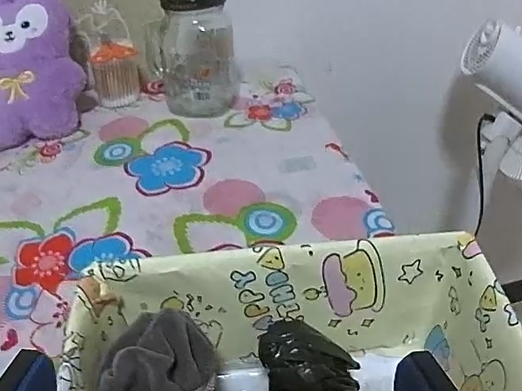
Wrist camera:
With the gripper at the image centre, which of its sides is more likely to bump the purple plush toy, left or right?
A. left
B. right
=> A.
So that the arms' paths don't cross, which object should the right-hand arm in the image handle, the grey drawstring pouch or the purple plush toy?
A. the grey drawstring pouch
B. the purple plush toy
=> A.
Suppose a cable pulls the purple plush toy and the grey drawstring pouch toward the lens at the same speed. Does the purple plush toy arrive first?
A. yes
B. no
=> B.
